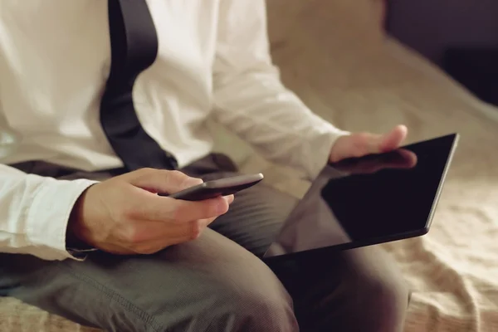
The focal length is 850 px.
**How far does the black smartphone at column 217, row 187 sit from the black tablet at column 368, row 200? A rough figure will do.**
0.27 m.

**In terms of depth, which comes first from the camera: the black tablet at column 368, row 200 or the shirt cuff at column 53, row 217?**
The shirt cuff.

